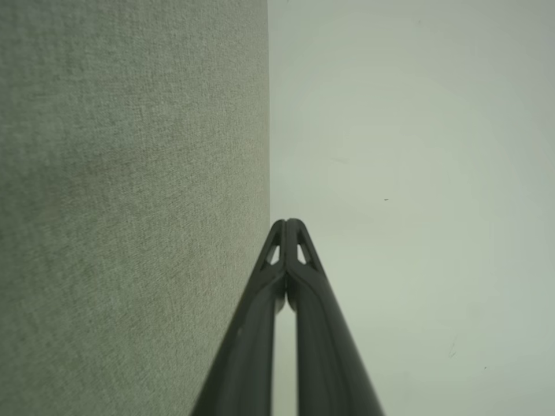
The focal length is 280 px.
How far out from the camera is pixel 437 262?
0.331 metres

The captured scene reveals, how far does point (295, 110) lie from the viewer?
0.312 m

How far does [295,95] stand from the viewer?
0.310 meters

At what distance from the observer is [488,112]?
0.284 metres

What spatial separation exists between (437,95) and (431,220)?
137 millimetres

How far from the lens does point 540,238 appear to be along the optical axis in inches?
12.19

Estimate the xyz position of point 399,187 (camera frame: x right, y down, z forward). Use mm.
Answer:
(136, -23, 316)

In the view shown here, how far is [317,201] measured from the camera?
13.11 inches

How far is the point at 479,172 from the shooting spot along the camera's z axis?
0.985ft

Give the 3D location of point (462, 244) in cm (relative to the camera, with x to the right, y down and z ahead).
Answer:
(21.2, 4.2, 32.2)

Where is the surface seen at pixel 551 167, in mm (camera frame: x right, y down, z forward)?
(293, -43, 287)

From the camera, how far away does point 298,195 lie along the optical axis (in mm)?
335

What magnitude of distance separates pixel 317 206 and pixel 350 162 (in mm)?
64

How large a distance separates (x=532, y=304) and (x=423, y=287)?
133 millimetres

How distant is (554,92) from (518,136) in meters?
0.060

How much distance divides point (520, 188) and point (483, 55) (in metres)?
0.147

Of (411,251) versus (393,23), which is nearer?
(393,23)

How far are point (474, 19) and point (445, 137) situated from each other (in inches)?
5.21

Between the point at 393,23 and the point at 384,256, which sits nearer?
the point at 393,23

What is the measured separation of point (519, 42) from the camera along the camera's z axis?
10.74 inches
